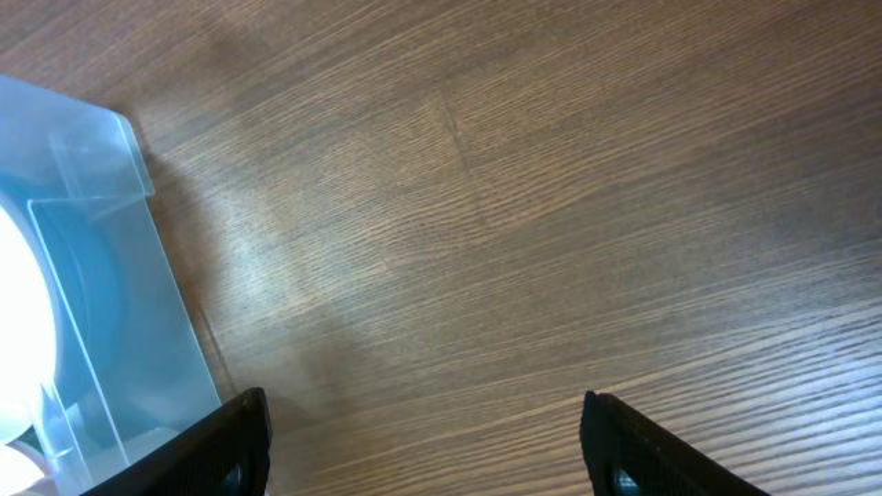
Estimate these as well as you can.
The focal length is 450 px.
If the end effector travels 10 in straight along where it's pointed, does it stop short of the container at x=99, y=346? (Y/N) N
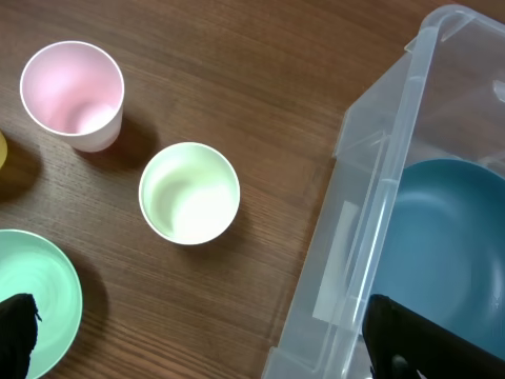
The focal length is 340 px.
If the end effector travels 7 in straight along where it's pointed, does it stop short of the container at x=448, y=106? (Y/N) Y
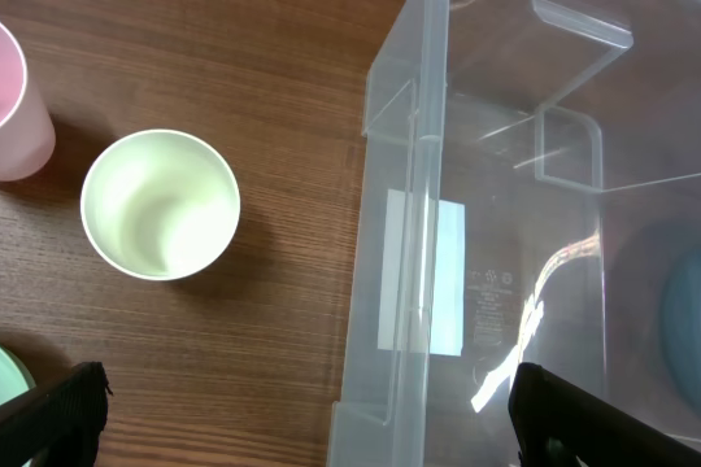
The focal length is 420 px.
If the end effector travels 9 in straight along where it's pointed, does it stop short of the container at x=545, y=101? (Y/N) Y
